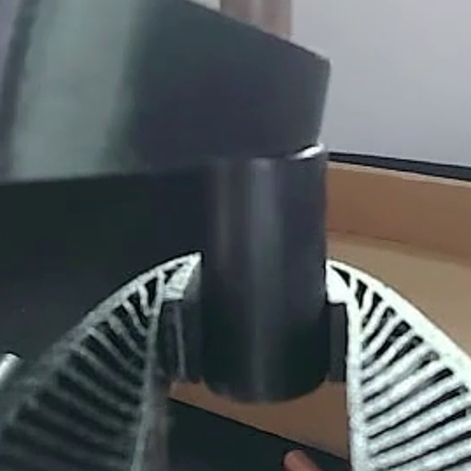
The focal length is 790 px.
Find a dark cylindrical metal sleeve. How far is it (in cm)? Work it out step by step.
Pixel: (265, 342)
Edge pixels: (262, 160), (264, 402)
Apparent size = √((264 - 262)² + (402 - 160)²) = 242 px
Physical size ≈ 3.7 cm
Distance from the camera = focal length · physical size / apparent size = 790 · 3.7 / 242 = 12.1 cm
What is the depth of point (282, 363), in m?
0.117
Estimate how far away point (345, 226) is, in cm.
44.7
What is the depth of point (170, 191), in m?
0.523
